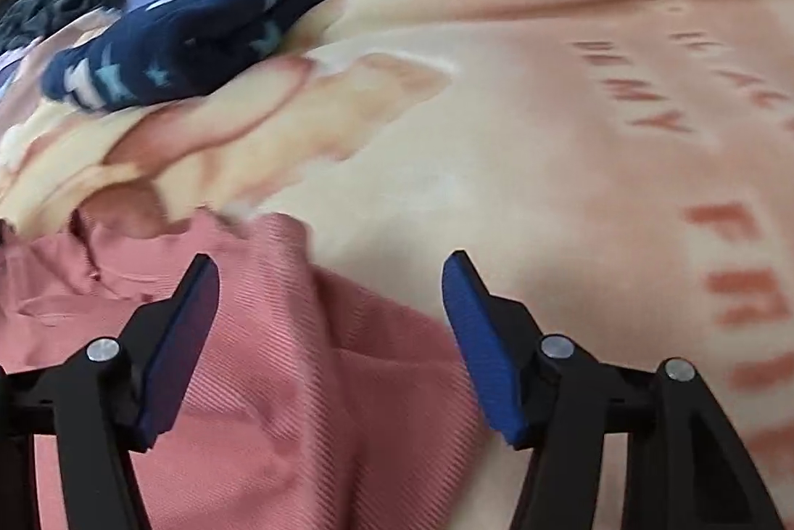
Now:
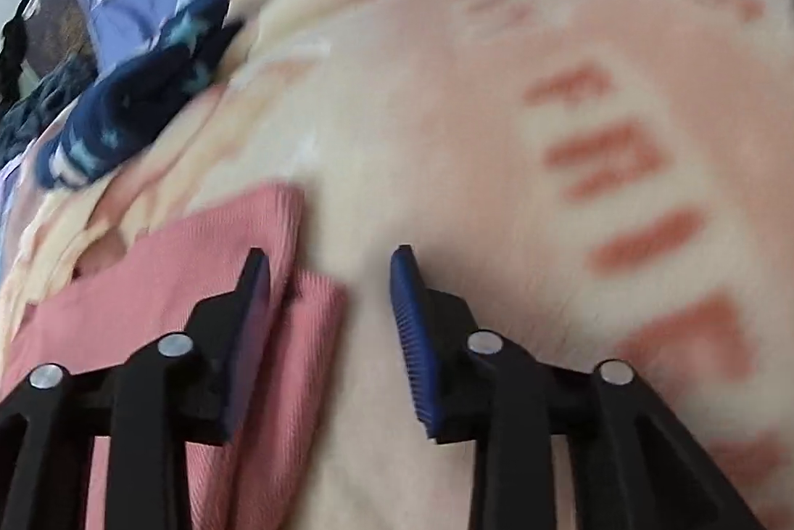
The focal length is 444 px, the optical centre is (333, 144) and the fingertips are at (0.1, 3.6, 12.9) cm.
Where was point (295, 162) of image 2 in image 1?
[434, 196]
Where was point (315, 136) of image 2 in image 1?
[456, 170]
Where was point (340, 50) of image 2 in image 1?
[471, 75]
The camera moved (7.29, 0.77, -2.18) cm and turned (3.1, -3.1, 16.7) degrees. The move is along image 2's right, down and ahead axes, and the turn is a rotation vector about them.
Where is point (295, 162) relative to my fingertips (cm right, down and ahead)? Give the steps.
In image 1: (434, 196)
Lens distortion: small
Corrected for the turn = (434, 196) rotated by (-3.1, 3.1, -16.7) degrees = (474, 186)
Parallax in x = 474 - 295 = 179 px
Pixels from centre = 474 - 333 = 141 px
Depth = (focal length * move right - pixels from centre * move ahead) / parallax = (444 * 7.29 - 141 * (-2.18)) / 179 = (3236.76 - (-307.38)) / 179 = 3544.14 / 179 = 19.8 cm
Right of the camera = (x - centre x) * depth / focal length = (295 - 333) * 19.8 / 444 = -1.7 cm
Down from the camera = (y - centre y) * depth / focal length = (162 - 144) * 19.8 / 444 = 0.8 cm
Offset = (right, down, depth) - fingertips = (-1.7, 0.8, 19.8) - (0.1, 3.6, 12.9) = (-1.8, -2.8, 6.9) cm
Would closing now pinch that exact spot? no
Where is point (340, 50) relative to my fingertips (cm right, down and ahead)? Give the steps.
In image 1: (471, 75)
Lens distortion: small
Corrected for the turn = (471, 75) rotated by (-3.1, 3.1, -16.7) degrees = (473, 58)
Parallax in x = 473 - 340 = 133 px
Pixels from centre = 473 - 333 = 140 px
Depth = (focal length * move right - pixels from centre * move ahead) / parallax = (444 * 7.29 - 140 * (-2.18)) / 133 = (3236.76 - (-305.2)) / 133 = 3541.96 / 133 = 26.6 cm
Right of the camera = (x - centre x) * depth / focal length = (340 - 333) * 26.6 / 444 = 0.4 cm
Down from the camera = (y - centre y) * depth / focal length = (50 - 144) * 26.6 / 444 = -5.6 cm
Offset = (right, down, depth) - fingertips = (0.4, -5.6, 26.6) - (0.1, 3.6, 12.9) = (0.3, -9.2, 13.7) cm
Would closing now pinch that exact spot? no
